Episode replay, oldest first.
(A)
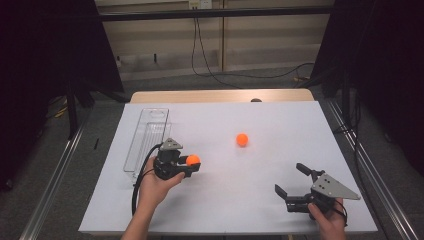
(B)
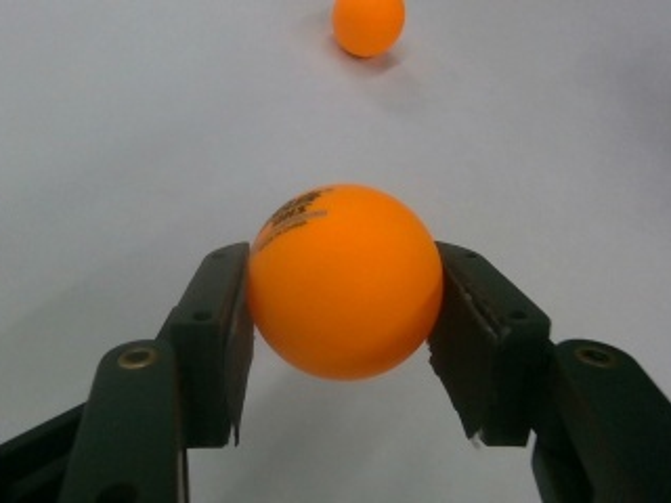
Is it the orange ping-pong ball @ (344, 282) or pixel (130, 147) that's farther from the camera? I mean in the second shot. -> Pixel (130, 147)
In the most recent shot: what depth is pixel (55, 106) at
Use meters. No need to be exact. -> 0.19m
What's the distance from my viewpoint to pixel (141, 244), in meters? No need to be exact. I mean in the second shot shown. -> 0.17m
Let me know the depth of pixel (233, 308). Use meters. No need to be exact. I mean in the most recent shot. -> 0.08m
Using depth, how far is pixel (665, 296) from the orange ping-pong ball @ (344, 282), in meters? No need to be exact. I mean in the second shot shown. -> 0.23m
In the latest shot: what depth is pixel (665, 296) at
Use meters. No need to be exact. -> 0.23m
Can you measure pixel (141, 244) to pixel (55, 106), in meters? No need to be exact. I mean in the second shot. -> 0.08m
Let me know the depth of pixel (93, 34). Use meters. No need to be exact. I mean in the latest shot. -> 0.22m
